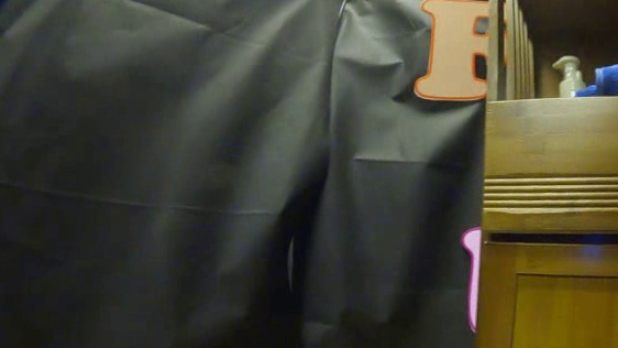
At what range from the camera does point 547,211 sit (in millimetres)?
246

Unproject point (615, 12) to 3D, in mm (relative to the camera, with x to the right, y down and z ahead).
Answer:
(560, -410, 444)

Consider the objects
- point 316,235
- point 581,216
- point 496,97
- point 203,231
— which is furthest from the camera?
point 316,235

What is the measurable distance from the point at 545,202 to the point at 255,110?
0.541 metres

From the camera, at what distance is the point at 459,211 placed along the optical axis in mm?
663

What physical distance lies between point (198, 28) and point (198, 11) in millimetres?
40

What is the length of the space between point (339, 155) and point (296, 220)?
17.9cm

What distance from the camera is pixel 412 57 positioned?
823mm

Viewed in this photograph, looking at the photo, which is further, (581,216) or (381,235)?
(381,235)

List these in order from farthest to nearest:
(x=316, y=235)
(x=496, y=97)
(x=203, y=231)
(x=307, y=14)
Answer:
1. (x=307, y=14)
2. (x=316, y=235)
3. (x=203, y=231)
4. (x=496, y=97)

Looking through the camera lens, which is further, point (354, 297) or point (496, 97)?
point (354, 297)

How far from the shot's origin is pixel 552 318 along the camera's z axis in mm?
225

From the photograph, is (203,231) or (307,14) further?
(307,14)

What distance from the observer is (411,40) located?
83.8 centimetres

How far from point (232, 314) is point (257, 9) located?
663 mm

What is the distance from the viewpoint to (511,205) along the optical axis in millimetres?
270

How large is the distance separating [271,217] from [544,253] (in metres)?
0.458

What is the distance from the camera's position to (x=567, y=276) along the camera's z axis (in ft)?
0.733

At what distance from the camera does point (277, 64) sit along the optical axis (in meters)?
0.726

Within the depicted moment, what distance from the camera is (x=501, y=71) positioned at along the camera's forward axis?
361 millimetres

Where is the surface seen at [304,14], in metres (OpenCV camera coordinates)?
(-0.051, -0.441, 0.811)

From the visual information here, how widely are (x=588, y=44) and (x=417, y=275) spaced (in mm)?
691

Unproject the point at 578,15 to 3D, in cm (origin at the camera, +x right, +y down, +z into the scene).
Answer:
(51.3, -40.9, 51.3)
